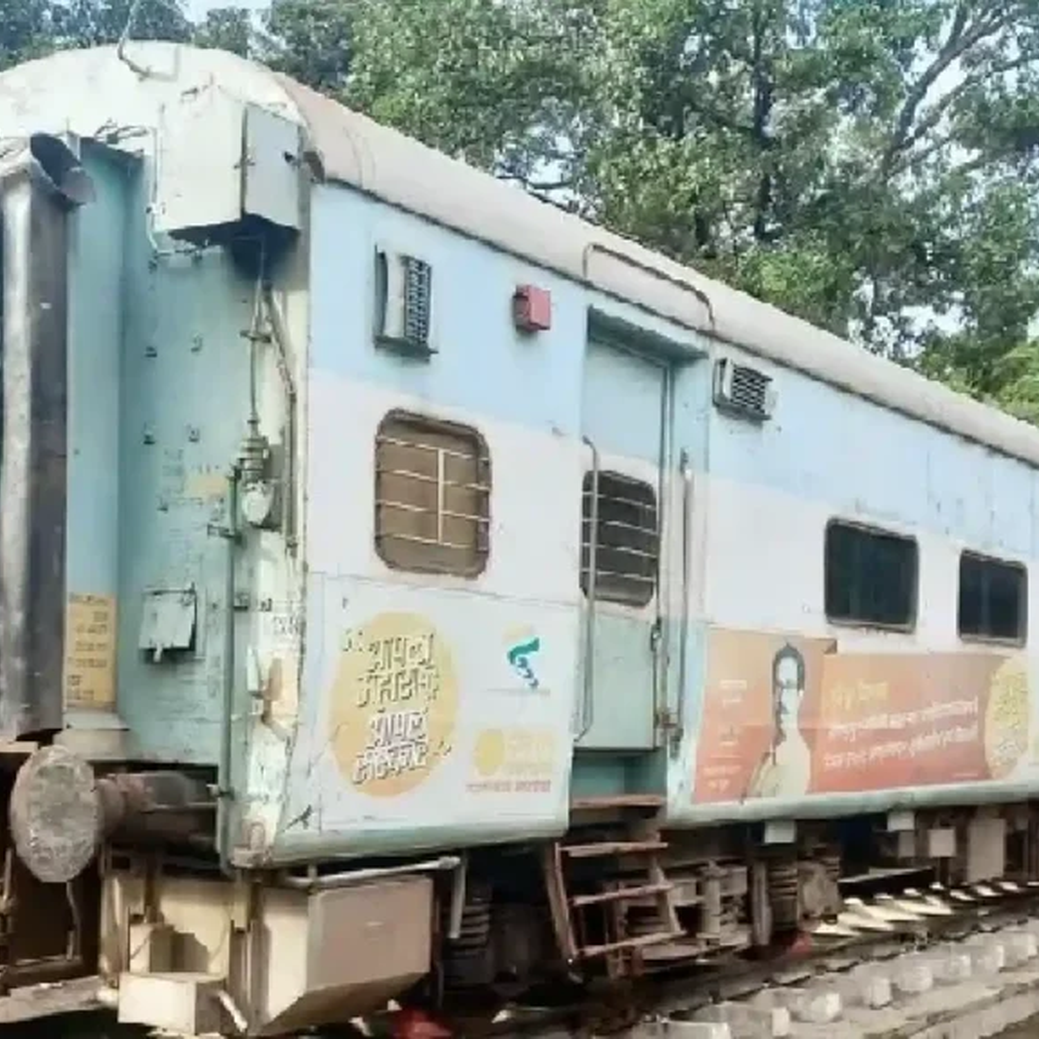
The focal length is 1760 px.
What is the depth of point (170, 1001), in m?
5.160
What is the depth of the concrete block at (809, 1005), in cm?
792.6
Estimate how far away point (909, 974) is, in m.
8.867
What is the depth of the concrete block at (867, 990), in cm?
840.6
